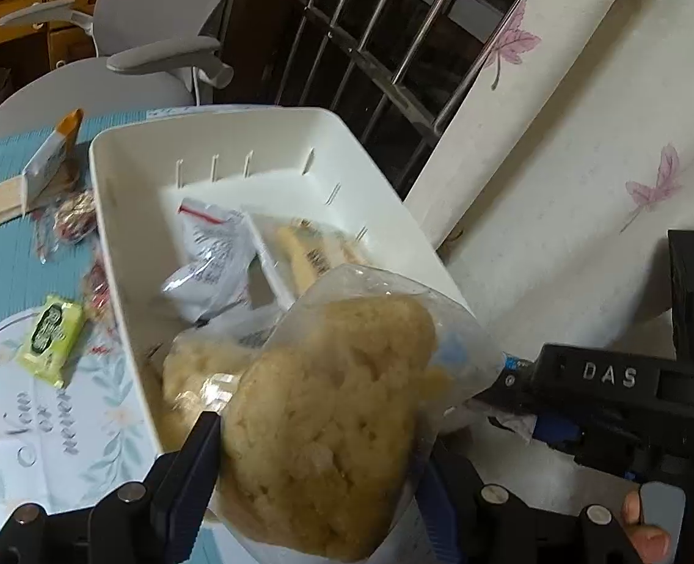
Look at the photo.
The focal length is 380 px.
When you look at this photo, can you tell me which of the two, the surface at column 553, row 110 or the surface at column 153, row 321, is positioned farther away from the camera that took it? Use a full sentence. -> Looking at the surface at column 553, row 110 and the surface at column 153, row 321, the one further back is the surface at column 153, row 321.
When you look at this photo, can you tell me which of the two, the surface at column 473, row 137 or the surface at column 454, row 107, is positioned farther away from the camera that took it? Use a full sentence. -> Looking at the surface at column 473, row 137 and the surface at column 454, row 107, the one further back is the surface at column 454, row 107.
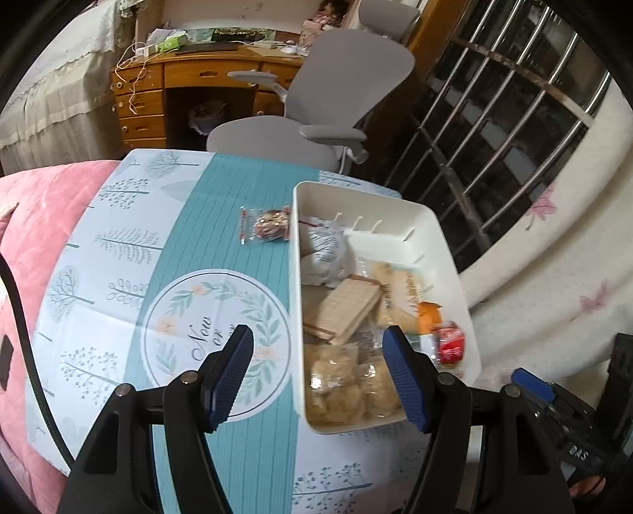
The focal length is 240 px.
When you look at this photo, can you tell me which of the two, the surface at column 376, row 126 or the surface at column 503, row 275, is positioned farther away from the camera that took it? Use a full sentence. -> Looking at the surface at column 376, row 126 and the surface at column 503, row 275, the one further back is the surface at column 376, row 126.
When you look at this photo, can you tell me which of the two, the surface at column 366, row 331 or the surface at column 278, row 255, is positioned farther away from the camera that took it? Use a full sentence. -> Looking at the surface at column 366, row 331 and the surface at column 278, row 255, the one further back is the surface at column 278, row 255.
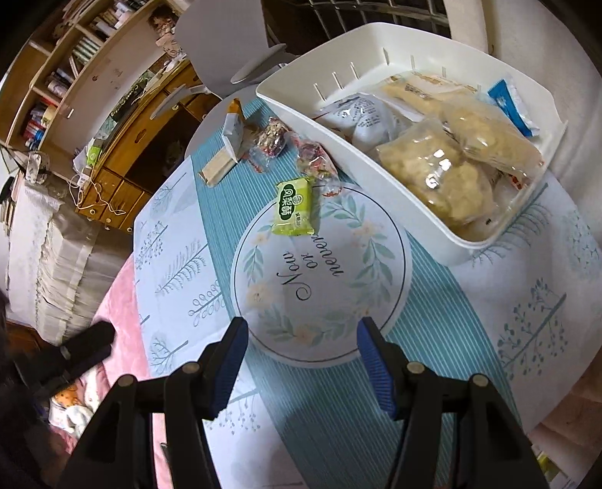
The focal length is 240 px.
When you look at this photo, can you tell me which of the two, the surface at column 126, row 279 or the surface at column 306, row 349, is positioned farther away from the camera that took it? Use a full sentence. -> Looking at the surface at column 126, row 279 and the surface at column 306, row 349, the one further back is the surface at column 126, row 279.
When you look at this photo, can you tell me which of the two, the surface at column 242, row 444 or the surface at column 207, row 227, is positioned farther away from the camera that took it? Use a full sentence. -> Looking at the surface at column 242, row 444 and the surface at column 207, row 227, the one further back is the surface at column 207, row 227.
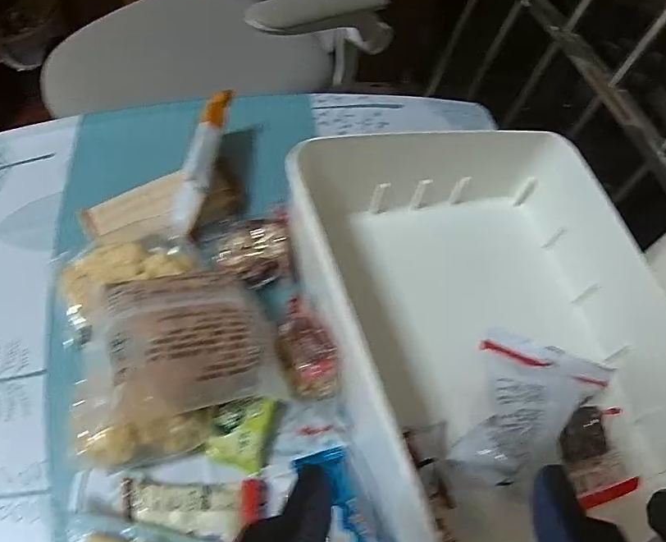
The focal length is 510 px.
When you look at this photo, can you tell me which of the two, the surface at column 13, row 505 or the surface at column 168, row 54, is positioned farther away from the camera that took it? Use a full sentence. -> Looking at the surface at column 13, row 505 and the surface at column 168, row 54, the one further back is the surface at column 168, row 54.
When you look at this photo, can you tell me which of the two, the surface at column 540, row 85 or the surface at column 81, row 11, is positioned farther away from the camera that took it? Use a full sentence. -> Looking at the surface at column 540, row 85 and the surface at column 81, row 11, the one further back is the surface at column 81, row 11.
